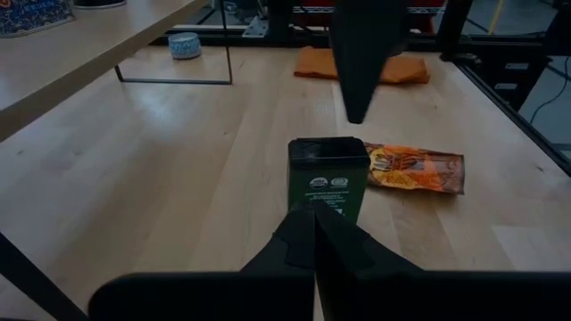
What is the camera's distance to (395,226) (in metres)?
0.256

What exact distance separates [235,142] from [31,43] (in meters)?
0.203

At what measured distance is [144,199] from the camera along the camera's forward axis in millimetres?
281

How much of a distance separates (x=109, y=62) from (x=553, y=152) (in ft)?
1.512

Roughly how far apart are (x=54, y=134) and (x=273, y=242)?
0.431 meters

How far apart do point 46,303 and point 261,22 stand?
2.247 feet

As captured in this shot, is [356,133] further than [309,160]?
Yes

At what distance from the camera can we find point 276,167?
32.0 cm

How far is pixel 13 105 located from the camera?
133 millimetres

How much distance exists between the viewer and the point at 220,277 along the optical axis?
0.035 meters

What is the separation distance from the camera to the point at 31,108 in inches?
5.54

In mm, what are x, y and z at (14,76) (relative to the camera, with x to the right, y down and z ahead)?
(-149, -48, 157)

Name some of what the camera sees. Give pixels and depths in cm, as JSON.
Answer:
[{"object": "box", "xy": [327, 179], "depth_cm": 20.7}]

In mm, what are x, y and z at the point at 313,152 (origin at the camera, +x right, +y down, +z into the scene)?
(18, -8, 207)

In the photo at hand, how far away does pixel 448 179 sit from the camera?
0.273 metres

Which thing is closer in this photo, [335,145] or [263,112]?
[335,145]

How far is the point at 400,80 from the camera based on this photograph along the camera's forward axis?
1.583ft

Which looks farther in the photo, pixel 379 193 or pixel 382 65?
pixel 379 193
